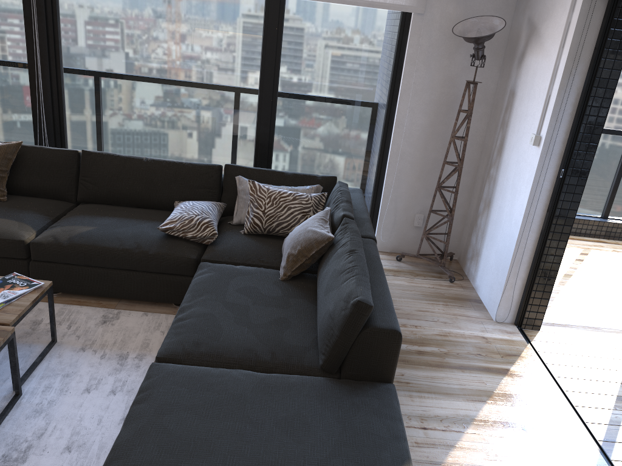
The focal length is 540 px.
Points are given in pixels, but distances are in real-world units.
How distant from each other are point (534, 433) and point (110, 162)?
3009 millimetres

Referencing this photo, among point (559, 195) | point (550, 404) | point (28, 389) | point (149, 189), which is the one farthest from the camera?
point (149, 189)

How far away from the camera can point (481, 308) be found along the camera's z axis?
11.9ft

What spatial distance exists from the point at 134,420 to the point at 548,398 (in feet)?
6.79

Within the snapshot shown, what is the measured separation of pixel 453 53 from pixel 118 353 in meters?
2.94

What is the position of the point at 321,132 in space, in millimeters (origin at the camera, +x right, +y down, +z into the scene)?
(76, -828, 4100)

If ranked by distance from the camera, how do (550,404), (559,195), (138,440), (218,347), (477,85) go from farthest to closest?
(477,85) → (559,195) → (550,404) → (218,347) → (138,440)

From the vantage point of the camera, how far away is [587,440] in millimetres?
2517

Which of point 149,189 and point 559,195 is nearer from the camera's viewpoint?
point 559,195

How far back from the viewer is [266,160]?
13.6ft

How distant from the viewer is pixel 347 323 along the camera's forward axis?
2.11 m

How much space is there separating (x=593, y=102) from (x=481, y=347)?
1511 mm

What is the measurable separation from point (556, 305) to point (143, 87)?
3409mm

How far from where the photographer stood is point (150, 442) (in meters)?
1.71

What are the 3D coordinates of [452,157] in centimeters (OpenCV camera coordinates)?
(107, -64, 408)

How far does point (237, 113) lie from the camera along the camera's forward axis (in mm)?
4050

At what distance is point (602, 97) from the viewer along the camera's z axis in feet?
9.67

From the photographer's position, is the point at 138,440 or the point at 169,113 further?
the point at 169,113

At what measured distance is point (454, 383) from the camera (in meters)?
2.82

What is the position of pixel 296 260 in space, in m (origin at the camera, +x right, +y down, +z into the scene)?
(-0.08, 0.10, 2.88)

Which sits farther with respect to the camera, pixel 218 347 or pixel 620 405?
pixel 620 405

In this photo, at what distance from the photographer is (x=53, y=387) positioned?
2.44m

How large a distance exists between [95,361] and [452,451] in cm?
174
